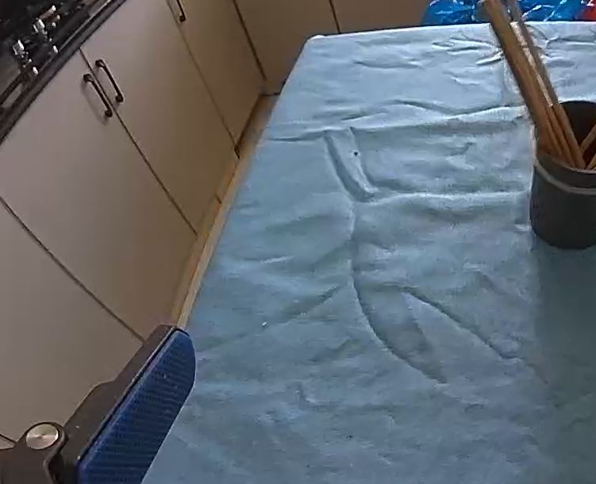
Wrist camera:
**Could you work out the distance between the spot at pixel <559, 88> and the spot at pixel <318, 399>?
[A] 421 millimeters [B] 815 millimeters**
A

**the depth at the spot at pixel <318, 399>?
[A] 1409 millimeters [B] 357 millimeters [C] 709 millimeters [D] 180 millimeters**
B

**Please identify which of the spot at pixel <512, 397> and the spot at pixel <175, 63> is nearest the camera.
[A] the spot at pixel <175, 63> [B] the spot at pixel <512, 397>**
B

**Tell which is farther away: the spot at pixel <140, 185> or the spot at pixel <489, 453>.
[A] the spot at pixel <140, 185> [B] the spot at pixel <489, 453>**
A

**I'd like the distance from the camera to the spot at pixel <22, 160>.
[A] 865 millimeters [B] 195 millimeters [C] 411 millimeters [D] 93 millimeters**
A

